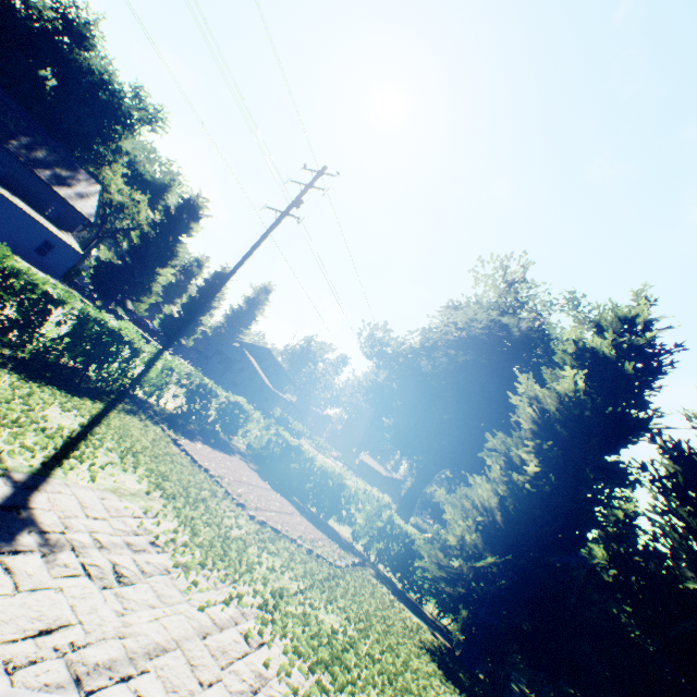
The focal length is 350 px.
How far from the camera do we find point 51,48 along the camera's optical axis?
41.5 metres

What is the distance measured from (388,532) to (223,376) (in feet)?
151

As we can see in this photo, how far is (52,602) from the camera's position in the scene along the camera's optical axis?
10.2 feet

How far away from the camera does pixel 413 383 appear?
88.7 feet

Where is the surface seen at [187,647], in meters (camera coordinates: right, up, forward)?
(-1.67, -3.11, 3.63)

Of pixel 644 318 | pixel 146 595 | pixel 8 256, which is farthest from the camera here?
pixel 644 318

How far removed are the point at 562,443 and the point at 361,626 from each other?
710 cm

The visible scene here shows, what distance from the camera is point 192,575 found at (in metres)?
4.81

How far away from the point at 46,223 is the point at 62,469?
3874 cm

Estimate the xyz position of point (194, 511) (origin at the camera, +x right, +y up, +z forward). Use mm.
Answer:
(-2954, -3121, 6680)

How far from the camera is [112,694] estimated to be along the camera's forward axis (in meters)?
2.73

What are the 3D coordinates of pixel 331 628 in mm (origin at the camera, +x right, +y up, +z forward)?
(-289, -4797, 5961)

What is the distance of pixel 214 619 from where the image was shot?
4289 millimetres

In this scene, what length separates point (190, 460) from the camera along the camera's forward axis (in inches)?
360

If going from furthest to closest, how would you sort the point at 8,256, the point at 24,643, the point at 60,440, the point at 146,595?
the point at 8,256 > the point at 60,440 > the point at 146,595 > the point at 24,643

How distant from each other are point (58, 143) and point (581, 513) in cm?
5713

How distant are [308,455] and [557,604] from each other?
9.35 meters

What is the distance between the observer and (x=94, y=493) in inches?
199

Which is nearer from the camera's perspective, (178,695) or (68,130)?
(178,695)

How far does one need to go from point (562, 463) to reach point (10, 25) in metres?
64.5

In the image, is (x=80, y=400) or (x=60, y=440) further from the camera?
(x=80, y=400)

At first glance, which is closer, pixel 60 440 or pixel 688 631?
pixel 60 440

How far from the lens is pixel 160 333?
53781mm
